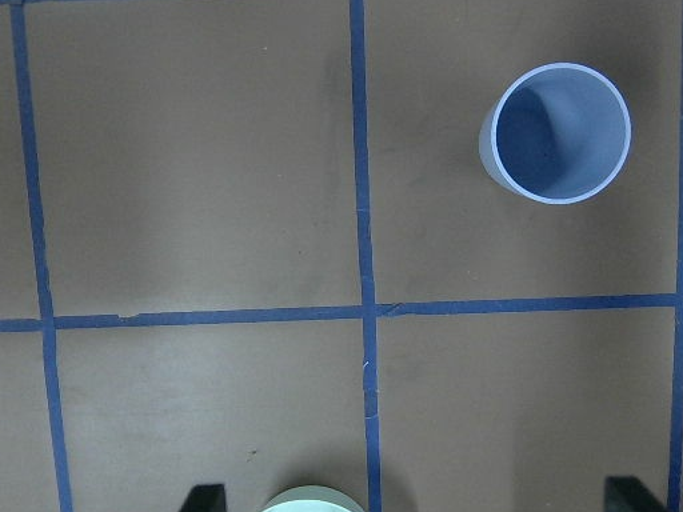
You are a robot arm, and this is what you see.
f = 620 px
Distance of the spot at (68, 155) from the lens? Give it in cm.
46 centimeters
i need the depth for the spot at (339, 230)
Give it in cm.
46 centimeters
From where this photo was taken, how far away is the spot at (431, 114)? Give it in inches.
18 inches
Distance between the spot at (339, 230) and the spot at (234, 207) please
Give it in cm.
8 centimeters
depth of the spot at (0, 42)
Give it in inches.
18 inches
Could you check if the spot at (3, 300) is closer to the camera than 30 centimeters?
no
